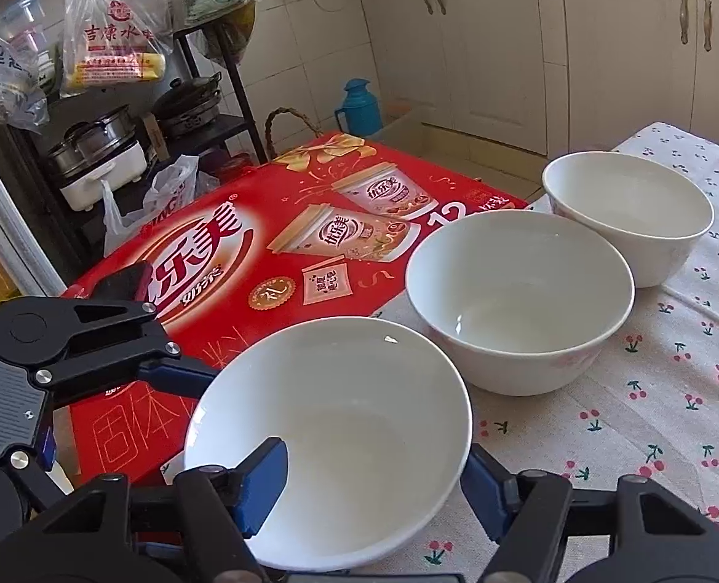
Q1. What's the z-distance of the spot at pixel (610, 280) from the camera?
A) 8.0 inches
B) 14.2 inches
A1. A

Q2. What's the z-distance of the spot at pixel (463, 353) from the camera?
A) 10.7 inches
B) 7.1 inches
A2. B

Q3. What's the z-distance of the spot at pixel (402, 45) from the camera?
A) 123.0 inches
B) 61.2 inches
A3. B

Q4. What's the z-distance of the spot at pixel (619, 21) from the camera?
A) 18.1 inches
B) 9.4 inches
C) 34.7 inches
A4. C

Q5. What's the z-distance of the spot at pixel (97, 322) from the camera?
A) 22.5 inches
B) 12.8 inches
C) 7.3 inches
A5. C

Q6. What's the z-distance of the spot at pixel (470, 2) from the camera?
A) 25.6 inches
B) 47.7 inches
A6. B

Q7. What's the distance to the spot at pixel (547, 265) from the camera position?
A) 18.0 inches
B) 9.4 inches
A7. B

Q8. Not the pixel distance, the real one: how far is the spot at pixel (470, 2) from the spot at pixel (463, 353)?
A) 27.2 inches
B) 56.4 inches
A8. B

